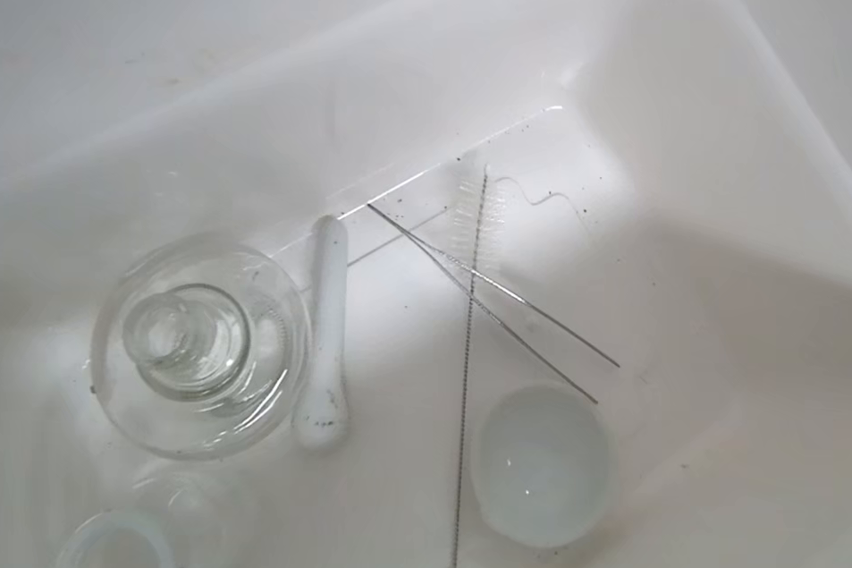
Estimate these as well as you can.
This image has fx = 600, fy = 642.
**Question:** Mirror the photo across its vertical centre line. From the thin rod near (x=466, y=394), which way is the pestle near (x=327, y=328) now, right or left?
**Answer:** right

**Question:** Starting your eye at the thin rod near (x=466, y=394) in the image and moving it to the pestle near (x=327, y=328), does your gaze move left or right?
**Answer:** left

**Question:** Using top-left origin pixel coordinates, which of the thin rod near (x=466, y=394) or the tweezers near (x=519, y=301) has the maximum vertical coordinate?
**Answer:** the thin rod

